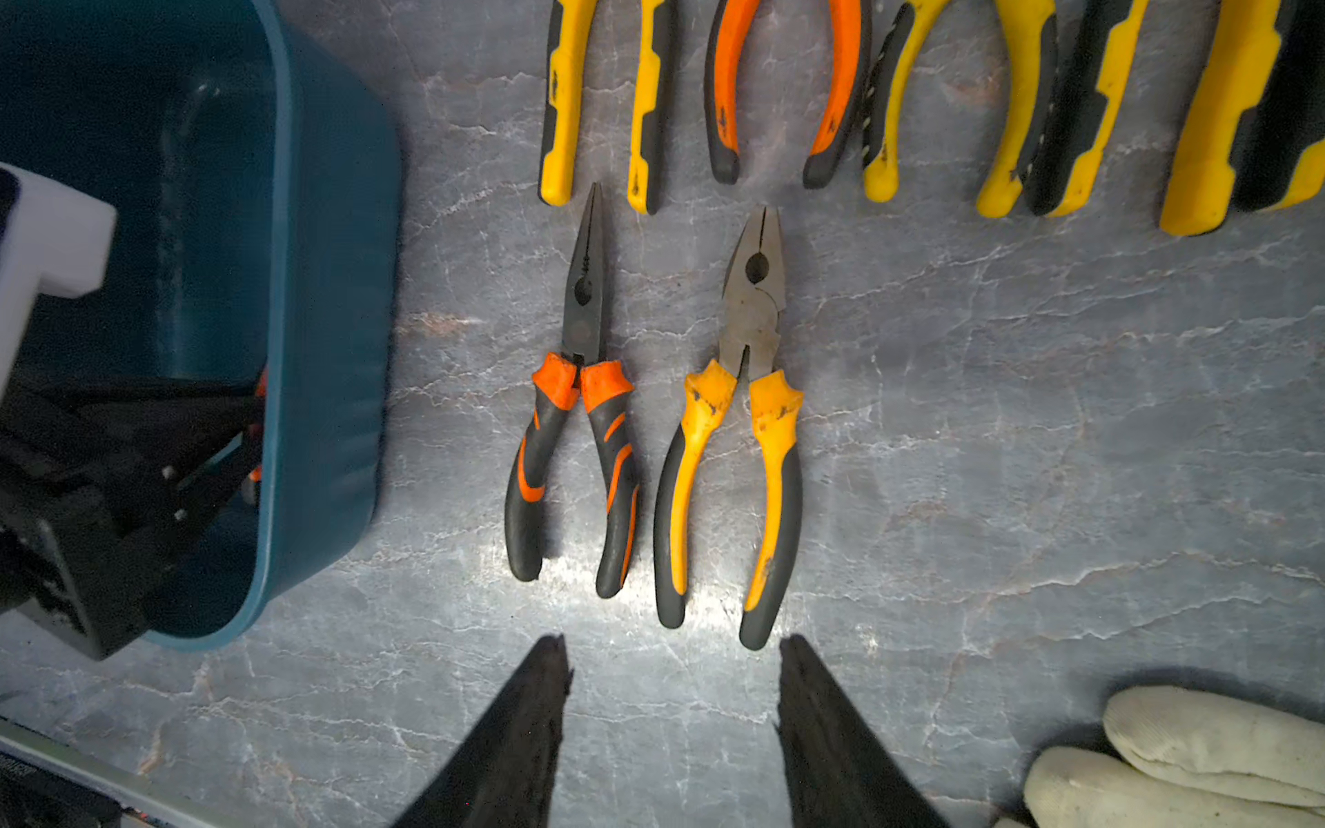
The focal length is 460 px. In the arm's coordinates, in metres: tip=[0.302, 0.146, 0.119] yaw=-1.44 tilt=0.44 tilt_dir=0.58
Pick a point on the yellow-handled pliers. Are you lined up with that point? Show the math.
Yellow-handled pliers: pixel (756, 277)
Going straight down, the gripper lands at: (719, 509)
Gap right in the picture ~ 0.014 m
Gap up in the picture ~ 0.090 m
Picture right, in the arm's axes = (cos(yaw), sin(yaw)) = (cos(-1.44), sin(-1.44)) = (0.130, -0.991)
Picture up, in the arm's axes = (-sin(yaw), cos(yaw)) = (0.991, 0.130)
Move = gap right * picture right + gap up * picture up = 0.014 * (0.130, -0.991) + 0.090 * (0.991, 0.130) = (0.091, -0.002) m
Goal = tip + move = (0.302, 0.146) + (0.091, -0.002) = (0.393, 0.144) m
Distance to move = sqrt(0.091**2 + (-0.002)**2) = 0.091 m
Lined up (within 0.02 m)? 0.091 >= 0.02, so no
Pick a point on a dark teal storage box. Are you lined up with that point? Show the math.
Dark teal storage box: pixel (181, 107)
Going straight down, the gripper lands at: (719, 509)
Gap right in the picture ~ -0.280 m
Gap up in the picture ~ 0.180 m
Picture right, in the arm's axes = (cos(yaw), sin(yaw)) = (cos(-1.44), sin(-1.44)) = (0.130, -0.991)
Picture up, in the arm's axes = (-sin(yaw), cos(yaw)) = (0.991, 0.130)
Move = gap right * picture right + gap up * picture up = -0.280 * (0.130, -0.991) + 0.180 * (0.991, 0.130) = (0.142, 0.301) m
Goal = tip + move = (0.302, 0.146) + (0.142, 0.301) = (0.444, 0.447) m
Distance to move = sqrt(0.142**2 + 0.301**2) = 0.333 m
Lined up (within 0.02 m)? 0.333 >= 0.02, so no
